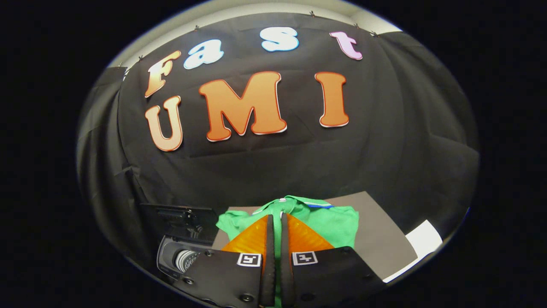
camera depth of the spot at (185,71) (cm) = 47.6
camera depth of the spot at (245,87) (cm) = 54.4
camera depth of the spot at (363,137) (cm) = 65.2
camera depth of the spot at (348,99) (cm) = 57.9
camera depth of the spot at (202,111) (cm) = 56.7
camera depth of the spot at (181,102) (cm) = 53.7
